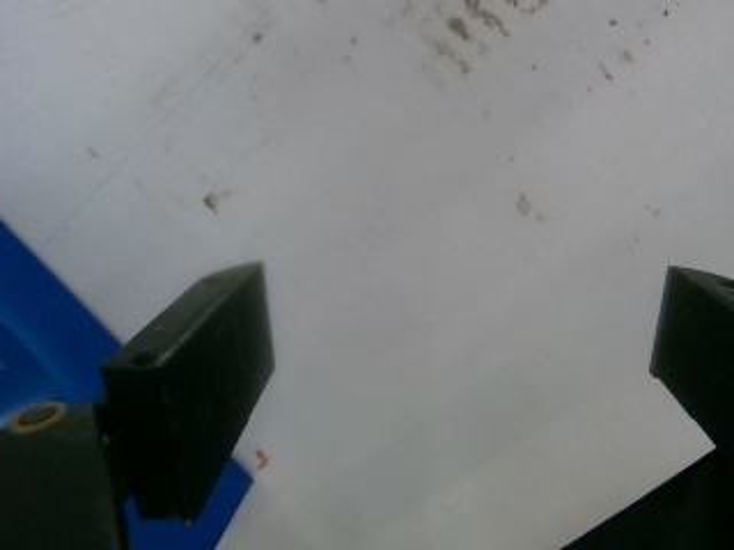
Query: From this vantage point, how far off is the spot at <725, 427>?
Result: 77 millimetres.
Query: Please estimate how far the spot at <404, 395> lies from the spot at <202, 145>.
Result: 153 millimetres.
Query: Depth comparison between the spot at <719, 200> and the spot at <26, 239>: which is farther?
Result: The spot at <26, 239>.
Query: Can you tell how far the spot at <202, 145> is from the camera?
Result: 233 millimetres.
Query: Find the distance between the spot at <175, 207> and the camera.
Result: 241 millimetres.
Query: What's the depth to the spot at <404, 395>?
Result: 251 millimetres.
